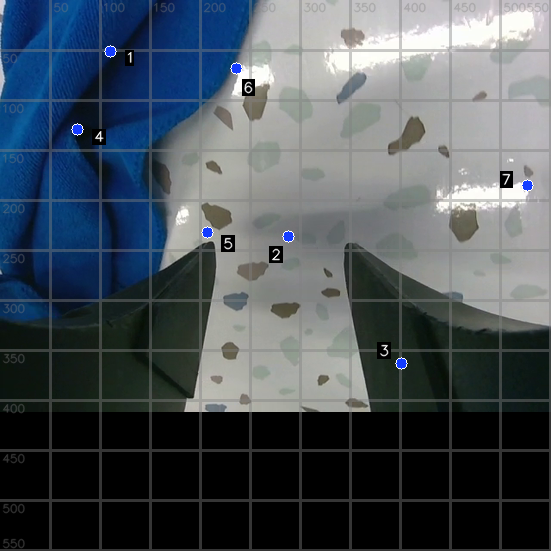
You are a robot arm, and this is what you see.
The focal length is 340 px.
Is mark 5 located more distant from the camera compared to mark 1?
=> Yes
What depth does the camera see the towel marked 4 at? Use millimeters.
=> 179
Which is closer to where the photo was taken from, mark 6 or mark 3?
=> mark 3
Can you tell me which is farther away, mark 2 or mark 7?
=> mark 2
